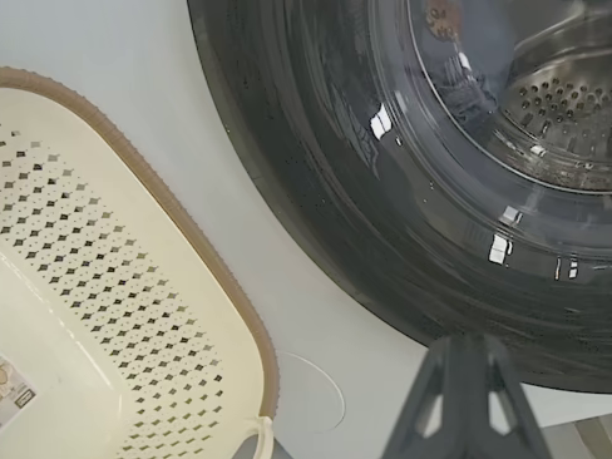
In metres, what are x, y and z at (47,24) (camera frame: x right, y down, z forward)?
(-0.167, -0.136, 0.465)

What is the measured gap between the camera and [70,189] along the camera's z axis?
48.6cm

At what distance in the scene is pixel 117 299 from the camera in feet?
1.72

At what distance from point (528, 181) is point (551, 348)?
0.389 ft

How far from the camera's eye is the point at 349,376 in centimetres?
53.9

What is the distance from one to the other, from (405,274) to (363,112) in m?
0.11

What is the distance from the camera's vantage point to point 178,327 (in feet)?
1.70

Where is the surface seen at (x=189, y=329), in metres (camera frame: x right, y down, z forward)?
(-0.086, 0.078, 0.512)

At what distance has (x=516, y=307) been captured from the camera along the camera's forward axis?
1.283 ft

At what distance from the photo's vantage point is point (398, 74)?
390 millimetres

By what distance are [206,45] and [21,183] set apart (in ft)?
0.62

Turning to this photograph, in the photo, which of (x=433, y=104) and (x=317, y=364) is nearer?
(x=433, y=104)

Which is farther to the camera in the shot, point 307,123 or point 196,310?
point 196,310

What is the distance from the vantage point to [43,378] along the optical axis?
1.667 ft

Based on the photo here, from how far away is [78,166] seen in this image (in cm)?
47.2

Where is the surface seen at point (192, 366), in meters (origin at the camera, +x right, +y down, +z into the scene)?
(-0.086, 0.109, 0.516)

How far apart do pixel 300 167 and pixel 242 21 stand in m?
0.09

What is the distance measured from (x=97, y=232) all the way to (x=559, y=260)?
336mm

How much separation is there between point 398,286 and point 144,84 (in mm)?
220

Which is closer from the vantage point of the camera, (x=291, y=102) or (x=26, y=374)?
(x=291, y=102)

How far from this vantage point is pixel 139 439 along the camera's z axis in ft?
1.68
